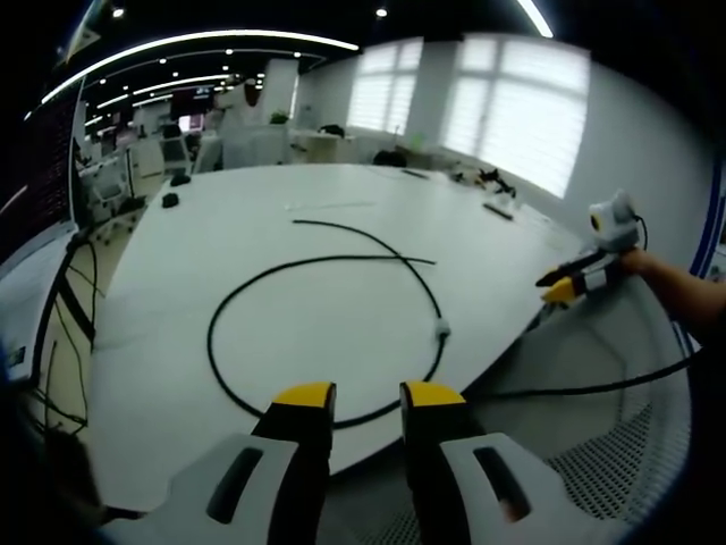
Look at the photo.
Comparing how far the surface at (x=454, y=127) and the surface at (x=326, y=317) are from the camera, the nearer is the surface at (x=326, y=317).
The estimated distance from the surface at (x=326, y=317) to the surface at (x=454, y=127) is 2922 millimeters.
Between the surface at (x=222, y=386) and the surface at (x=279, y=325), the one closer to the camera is the surface at (x=222, y=386).
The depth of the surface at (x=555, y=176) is 1657 millimeters.
